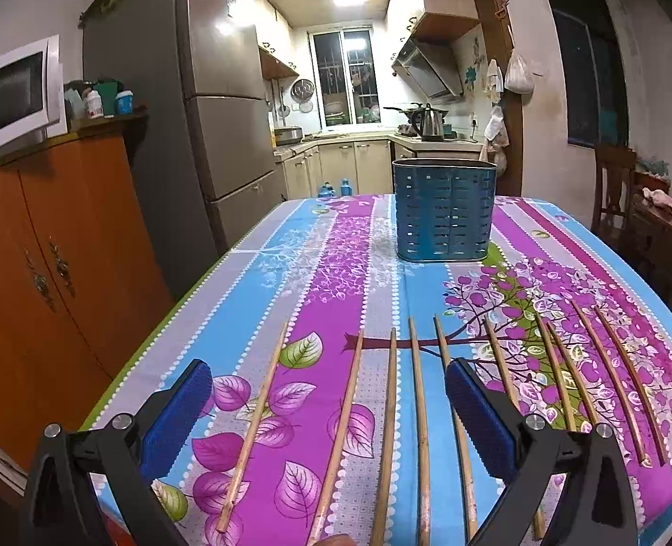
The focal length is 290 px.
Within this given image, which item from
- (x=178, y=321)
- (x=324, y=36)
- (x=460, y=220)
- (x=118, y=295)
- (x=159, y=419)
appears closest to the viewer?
(x=159, y=419)

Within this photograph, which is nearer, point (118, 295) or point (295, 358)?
point (295, 358)

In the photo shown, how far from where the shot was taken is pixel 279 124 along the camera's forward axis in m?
3.154

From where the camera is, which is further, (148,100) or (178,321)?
(148,100)

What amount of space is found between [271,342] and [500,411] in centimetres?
26.0

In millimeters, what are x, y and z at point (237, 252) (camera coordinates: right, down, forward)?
(-183, -38, 518)

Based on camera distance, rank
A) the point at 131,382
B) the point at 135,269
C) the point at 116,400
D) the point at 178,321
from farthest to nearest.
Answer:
the point at 135,269
the point at 178,321
the point at 131,382
the point at 116,400

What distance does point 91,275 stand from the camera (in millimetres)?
576

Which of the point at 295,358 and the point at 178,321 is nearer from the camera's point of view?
the point at 295,358

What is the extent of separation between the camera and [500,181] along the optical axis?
147.3cm

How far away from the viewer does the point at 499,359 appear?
0.774 ft

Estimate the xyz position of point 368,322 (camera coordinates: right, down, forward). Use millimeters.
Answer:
(35, 54, 313)

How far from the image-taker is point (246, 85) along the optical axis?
0.958 metres

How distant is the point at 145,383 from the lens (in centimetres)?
24.9

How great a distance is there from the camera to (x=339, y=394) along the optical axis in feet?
0.767

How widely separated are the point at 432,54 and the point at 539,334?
239.8cm

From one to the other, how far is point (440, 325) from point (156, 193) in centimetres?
98.0

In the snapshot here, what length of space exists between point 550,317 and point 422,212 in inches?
8.67

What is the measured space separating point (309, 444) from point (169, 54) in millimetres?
1054

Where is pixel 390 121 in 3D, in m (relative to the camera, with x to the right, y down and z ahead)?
(0.683, -1.879, 3.190)

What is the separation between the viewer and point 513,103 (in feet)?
3.741

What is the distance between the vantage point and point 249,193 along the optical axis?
1.039m

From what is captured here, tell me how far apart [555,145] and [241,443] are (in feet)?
6.182
